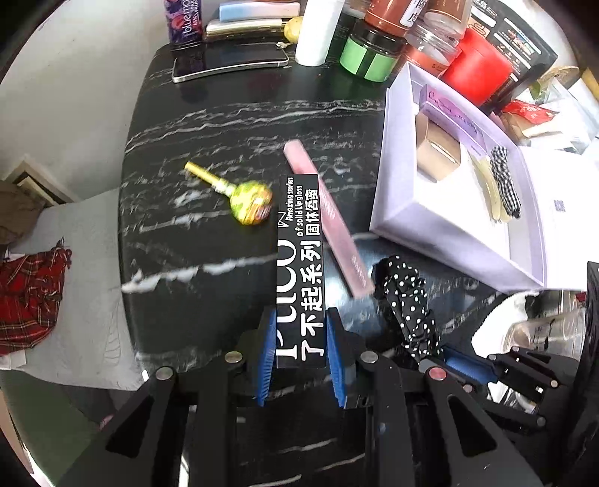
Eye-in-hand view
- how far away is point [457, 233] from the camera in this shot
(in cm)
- 13.5 centimeters
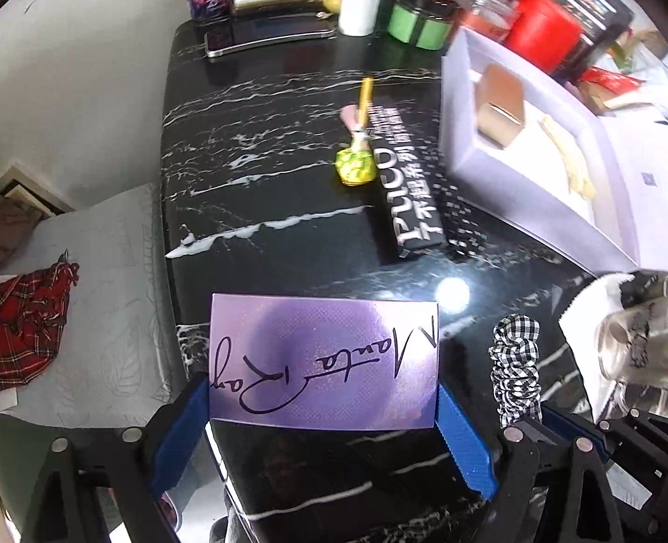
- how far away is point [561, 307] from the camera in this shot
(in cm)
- 19.6 centimeters
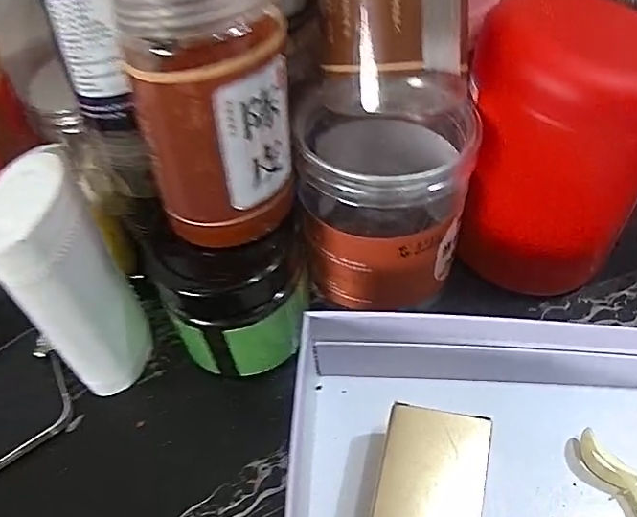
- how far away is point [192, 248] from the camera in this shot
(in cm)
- 25.7 centimeters
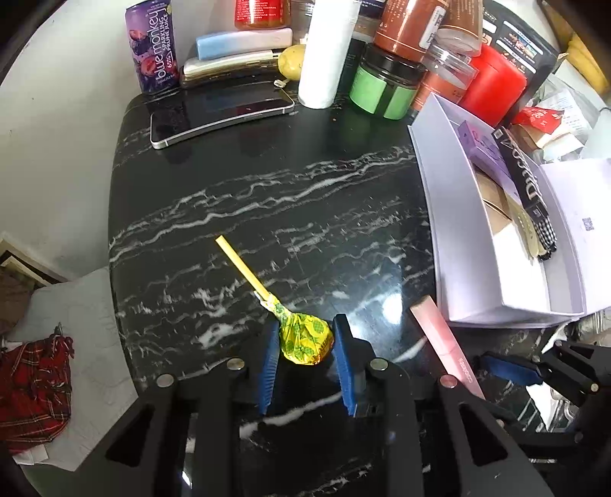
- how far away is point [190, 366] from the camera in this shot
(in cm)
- 11.2 centimeters
